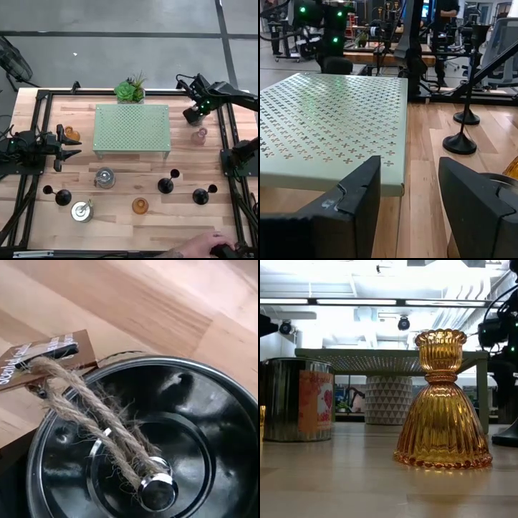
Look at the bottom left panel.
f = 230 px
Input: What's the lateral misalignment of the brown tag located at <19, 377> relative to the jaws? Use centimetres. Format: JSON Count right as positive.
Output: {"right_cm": -4.7}
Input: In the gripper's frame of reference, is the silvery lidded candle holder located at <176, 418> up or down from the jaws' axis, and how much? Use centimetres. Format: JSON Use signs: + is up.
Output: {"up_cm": 2.0}
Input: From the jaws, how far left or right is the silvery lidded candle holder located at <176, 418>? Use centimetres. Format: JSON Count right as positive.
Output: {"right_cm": 0.8}
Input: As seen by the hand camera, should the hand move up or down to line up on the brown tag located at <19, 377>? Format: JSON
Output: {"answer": "up"}
